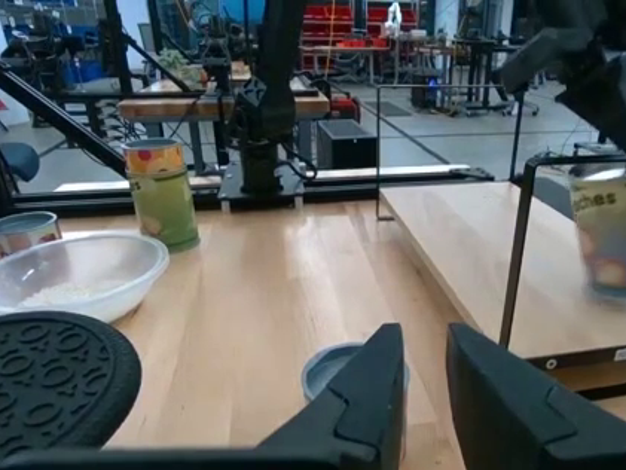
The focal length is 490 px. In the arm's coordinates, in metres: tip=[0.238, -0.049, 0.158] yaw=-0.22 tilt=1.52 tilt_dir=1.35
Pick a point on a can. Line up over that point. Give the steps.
Can: at (619, 205)
Spot straight below the gripper: below the image
Gap right in the image ~ 0.162 m
Gap up in the image ~ 0.246 m
Image right, in the arm's axes = (cos(yaw), sin(yaw)) = (cos(-0.22), sin(-0.22)) = (0.976, -0.218)
Image up, in the arm's axes = (-sin(yaw), cos(yaw)) = (0.218, 0.976)
Move = gap right * image right + gap up * image up = 0.162 * (0.976, -0.218) + 0.246 * (0.218, 0.976) = (0.212, 0.205) m
New position = tip + move = (0.238, -0.049) + (0.212, 0.205) = (0.450, 0.156) m
Distance to move = sqrt(0.212**2 + 0.205**2) = 0.295 m
Lined up to begin with (within 0.02 m)? 0.295 >= 0.02, so no
